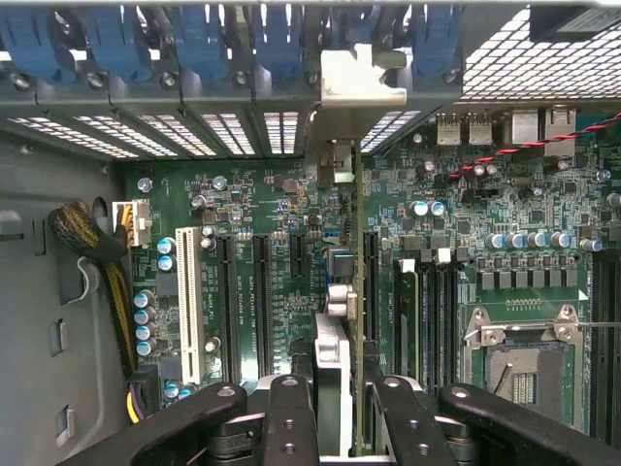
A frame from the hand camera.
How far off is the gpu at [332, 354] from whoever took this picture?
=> About 13 cm.
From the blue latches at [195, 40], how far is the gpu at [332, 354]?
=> About 10 cm.
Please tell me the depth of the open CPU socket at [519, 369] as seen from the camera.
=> About 23 cm.
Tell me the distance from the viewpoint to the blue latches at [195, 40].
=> About 9 cm.
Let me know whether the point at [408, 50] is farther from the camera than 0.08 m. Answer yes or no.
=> Yes.
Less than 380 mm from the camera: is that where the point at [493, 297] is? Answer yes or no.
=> Yes.
